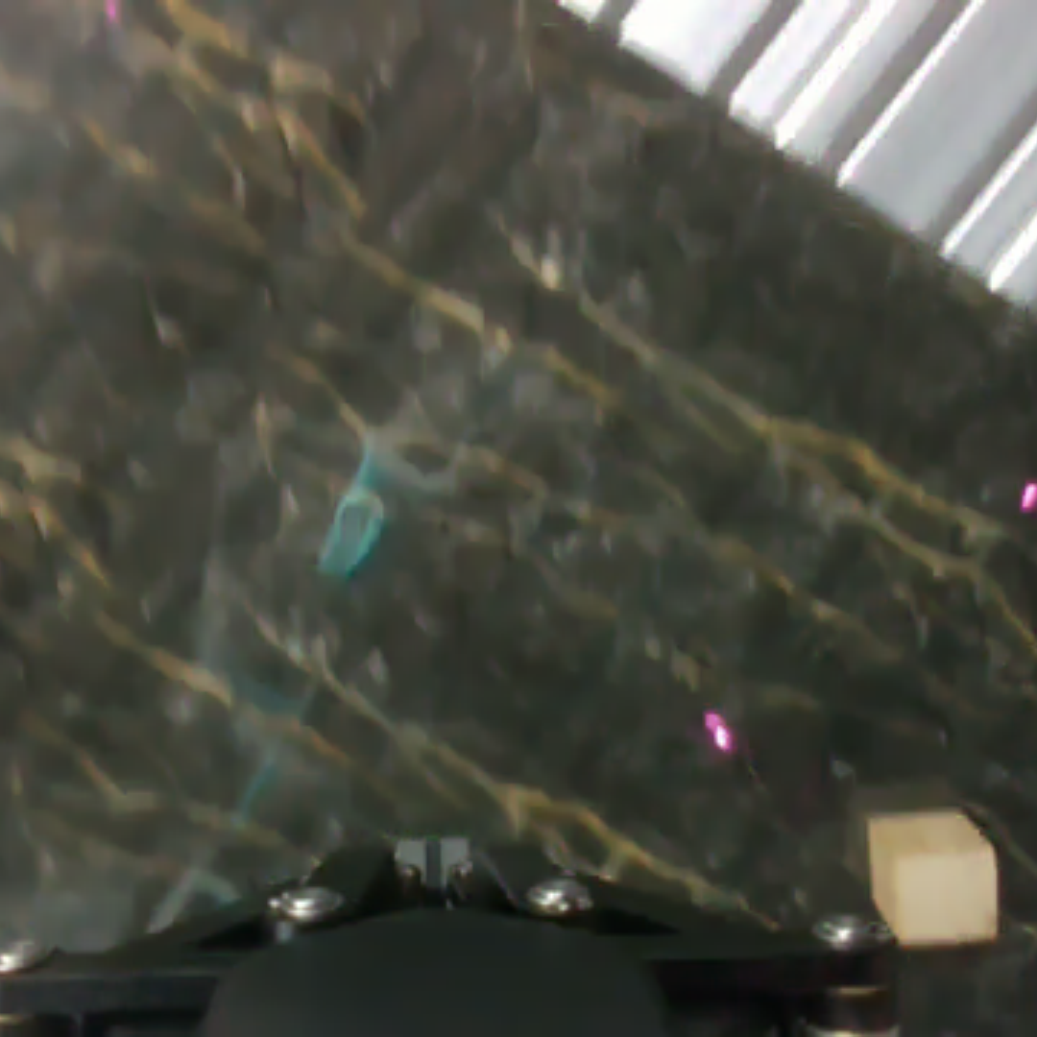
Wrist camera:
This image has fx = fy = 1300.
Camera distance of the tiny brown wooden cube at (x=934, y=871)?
386 millimetres
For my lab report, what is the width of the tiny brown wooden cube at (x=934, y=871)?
36 millimetres
